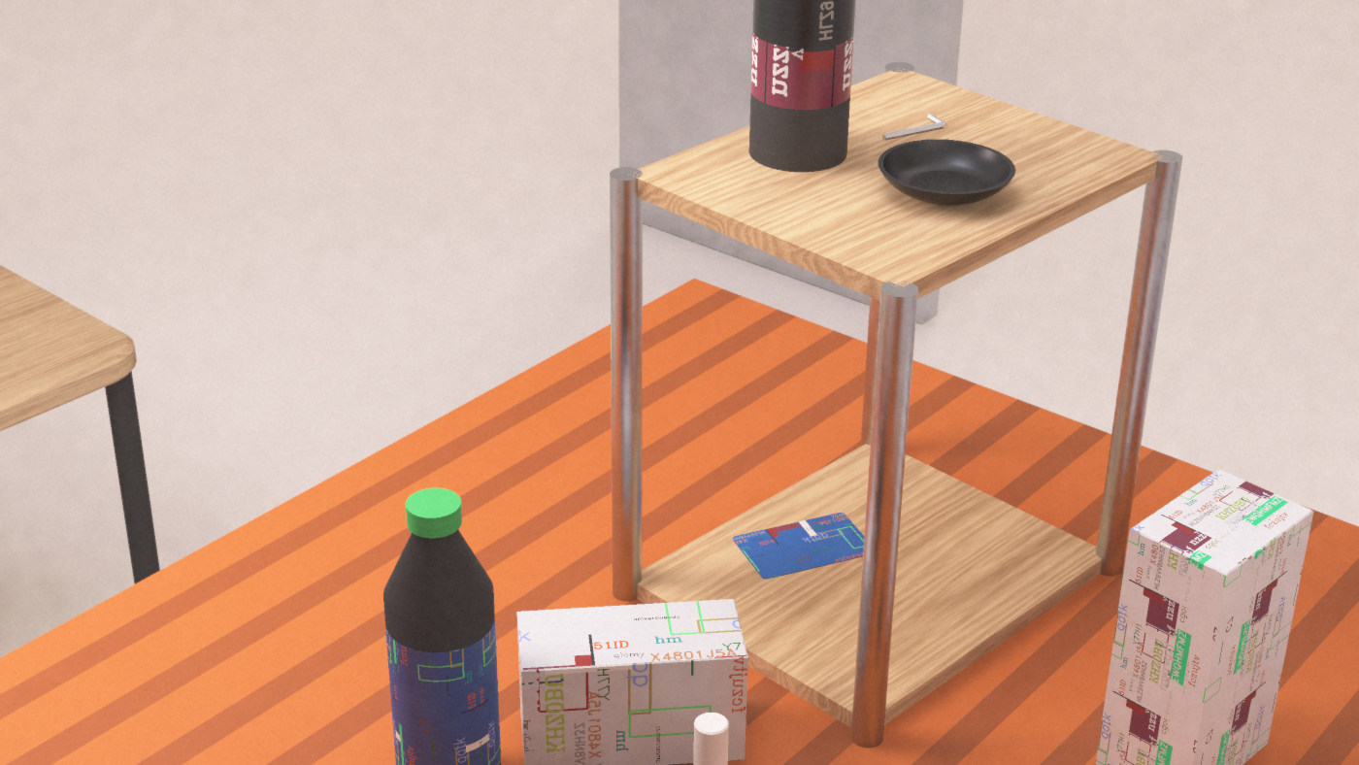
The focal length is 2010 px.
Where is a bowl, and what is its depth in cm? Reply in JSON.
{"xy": [945, 171], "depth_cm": 119.9}
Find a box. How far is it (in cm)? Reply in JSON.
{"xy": [1203, 626], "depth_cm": 110.8}
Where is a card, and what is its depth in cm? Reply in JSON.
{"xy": [802, 545], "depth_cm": 138.1}
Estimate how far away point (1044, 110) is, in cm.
380.2
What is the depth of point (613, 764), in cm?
119.5
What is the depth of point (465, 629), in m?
1.10
